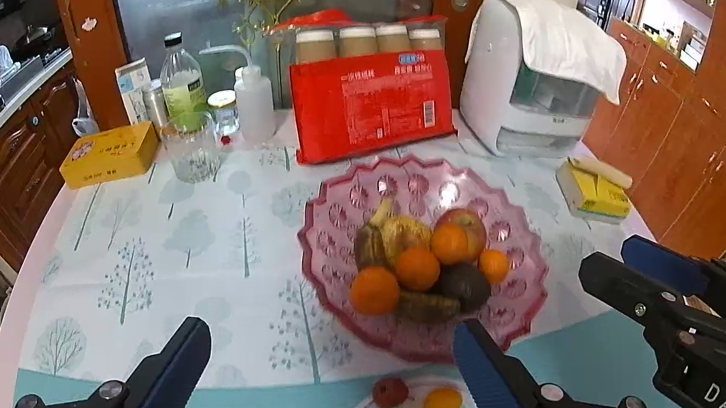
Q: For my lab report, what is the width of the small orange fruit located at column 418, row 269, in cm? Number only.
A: 4.5
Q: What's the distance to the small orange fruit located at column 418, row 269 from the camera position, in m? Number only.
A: 0.311
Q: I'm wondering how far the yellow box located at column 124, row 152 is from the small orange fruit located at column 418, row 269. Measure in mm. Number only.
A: 486
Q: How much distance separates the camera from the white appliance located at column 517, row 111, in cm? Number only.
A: 44.9
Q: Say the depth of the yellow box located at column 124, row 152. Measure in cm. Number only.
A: 46.9
